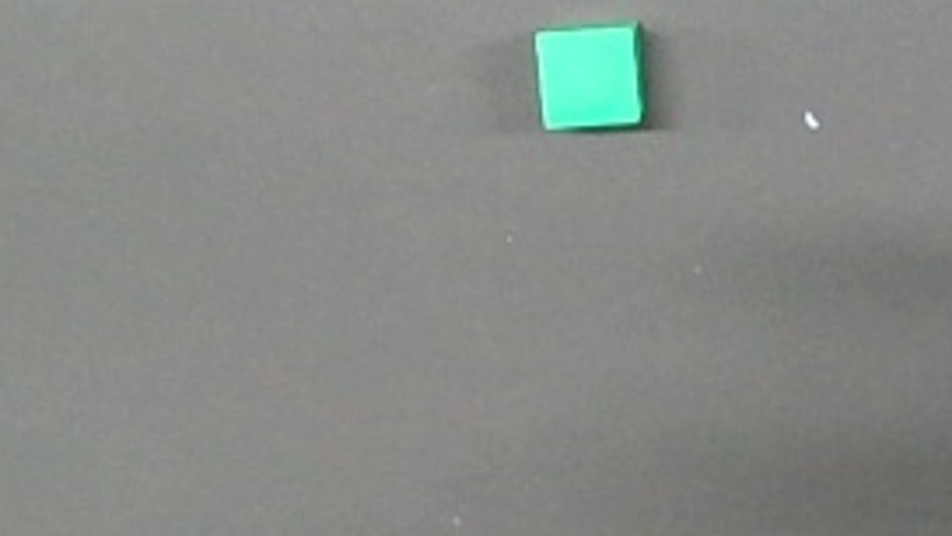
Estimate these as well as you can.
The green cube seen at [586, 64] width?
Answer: 4 centimeters
